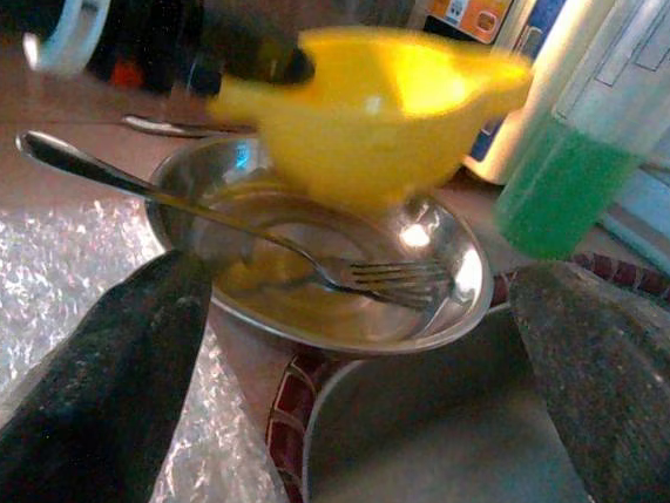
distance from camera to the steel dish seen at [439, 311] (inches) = 9
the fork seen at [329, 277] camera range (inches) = 9
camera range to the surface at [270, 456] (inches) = 5
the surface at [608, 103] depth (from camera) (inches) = 10
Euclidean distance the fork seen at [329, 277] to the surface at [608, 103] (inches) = 7
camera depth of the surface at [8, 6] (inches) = 5
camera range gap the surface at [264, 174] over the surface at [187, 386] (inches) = 7
